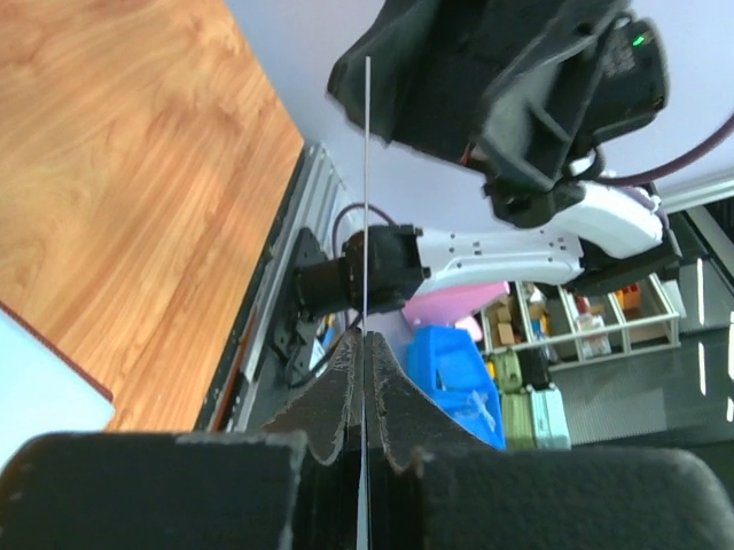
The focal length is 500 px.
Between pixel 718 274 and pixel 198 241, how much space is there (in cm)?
509.5

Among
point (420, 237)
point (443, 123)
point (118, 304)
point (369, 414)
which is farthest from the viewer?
point (420, 237)

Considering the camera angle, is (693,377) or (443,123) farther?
(693,377)

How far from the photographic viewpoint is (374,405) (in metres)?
0.09

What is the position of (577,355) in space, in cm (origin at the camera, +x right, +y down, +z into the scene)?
(196.6, 75.7, 460.4)

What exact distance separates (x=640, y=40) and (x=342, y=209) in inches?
21.87

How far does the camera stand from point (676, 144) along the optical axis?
2.405ft

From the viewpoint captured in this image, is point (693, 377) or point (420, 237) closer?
point (420, 237)

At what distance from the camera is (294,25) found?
659 mm

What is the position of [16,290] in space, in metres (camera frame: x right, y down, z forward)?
(-0.197, 0.009, 0.277)

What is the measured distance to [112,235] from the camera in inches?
13.85

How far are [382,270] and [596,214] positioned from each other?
0.21 m

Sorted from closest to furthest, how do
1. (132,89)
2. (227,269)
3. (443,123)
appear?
1. (443,123)
2. (132,89)
3. (227,269)

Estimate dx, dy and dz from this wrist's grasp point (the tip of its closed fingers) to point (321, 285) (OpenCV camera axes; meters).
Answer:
(-0.050, -0.007, 0.404)

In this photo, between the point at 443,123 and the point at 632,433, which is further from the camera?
the point at 632,433

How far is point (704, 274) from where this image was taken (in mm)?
4429

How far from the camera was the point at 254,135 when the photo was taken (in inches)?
23.26

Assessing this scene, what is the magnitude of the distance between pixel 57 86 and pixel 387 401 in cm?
36.7

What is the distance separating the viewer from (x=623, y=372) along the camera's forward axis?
171.61 inches

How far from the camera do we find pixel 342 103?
18.4 cm

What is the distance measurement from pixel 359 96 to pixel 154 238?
0.26 m

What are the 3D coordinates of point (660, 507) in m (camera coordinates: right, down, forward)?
(0.018, 0.014, 0.030)

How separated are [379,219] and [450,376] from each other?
0.33 meters

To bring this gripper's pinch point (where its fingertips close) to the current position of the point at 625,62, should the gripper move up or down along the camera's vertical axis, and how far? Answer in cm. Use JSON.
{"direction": "up", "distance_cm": 13.9}

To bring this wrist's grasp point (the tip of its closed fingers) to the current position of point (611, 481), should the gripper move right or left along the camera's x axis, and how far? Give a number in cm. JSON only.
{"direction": "right", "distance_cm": 1.6}

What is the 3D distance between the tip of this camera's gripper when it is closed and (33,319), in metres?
0.23

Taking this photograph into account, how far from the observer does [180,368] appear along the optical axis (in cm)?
37.8
